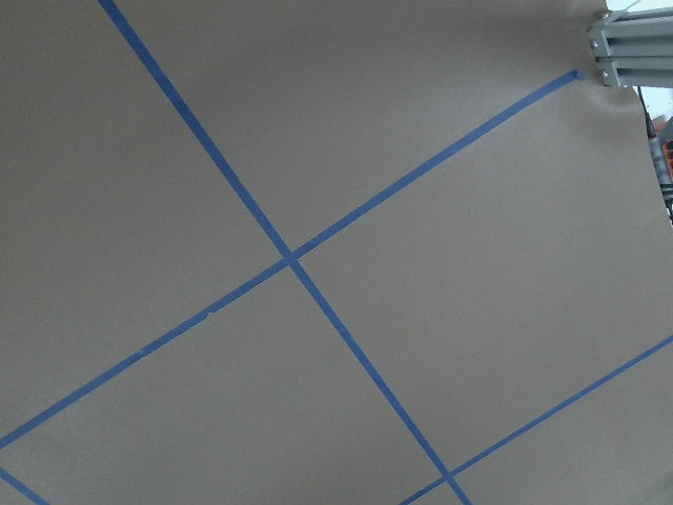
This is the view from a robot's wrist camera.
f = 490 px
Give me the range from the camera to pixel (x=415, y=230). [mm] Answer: 528 mm.
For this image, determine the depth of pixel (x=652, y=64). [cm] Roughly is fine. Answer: 43 cm.
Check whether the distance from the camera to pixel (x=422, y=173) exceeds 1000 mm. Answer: No.
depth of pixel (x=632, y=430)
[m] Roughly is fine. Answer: 0.71 m.
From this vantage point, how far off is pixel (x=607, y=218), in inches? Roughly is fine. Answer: 22 in.
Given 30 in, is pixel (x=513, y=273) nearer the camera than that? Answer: Yes.
